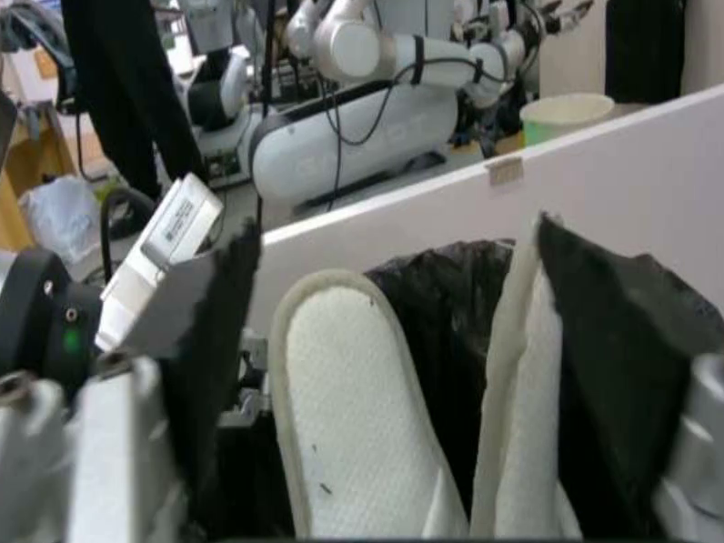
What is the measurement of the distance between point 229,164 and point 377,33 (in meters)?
1.610

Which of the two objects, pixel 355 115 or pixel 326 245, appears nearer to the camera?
pixel 326 245

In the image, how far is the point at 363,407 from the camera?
268 millimetres

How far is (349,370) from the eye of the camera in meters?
0.271

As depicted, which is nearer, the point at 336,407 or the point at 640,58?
the point at 336,407

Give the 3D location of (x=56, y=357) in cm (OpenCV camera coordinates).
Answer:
(-13.2, 2.8, 19.3)

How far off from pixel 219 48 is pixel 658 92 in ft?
6.814

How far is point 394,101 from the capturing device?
1043 mm

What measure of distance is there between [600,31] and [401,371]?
156.1 cm

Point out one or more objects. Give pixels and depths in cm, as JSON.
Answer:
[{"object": "white partition board", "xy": [657, 187], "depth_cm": 60.6}]

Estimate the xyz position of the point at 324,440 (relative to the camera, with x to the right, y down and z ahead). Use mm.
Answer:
(-21, 73, 258)

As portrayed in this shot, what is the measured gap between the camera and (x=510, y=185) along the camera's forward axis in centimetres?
54.9

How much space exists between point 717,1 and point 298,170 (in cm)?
108.9

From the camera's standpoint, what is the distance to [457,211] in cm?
54.1

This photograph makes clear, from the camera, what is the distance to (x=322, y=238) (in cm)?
50.7

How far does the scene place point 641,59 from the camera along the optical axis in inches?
49.78

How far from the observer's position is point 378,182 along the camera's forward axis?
1.090m

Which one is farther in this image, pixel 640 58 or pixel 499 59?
pixel 640 58
